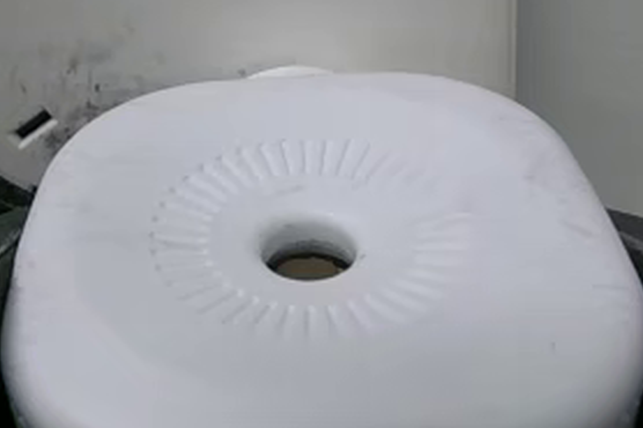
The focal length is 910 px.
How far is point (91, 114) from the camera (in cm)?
12.0
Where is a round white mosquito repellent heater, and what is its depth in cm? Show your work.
Position in the image: (327, 352)
Edges: (8, 384), (641, 384)
Apparent size = 641 − 8 = 633 px
Real size ≈ 4.9 cm
Depth = focal length × real size ÷ apparent size = 910 × 4.9 ÷ 633 = 7.0 cm
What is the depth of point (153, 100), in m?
0.10
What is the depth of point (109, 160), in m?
0.09
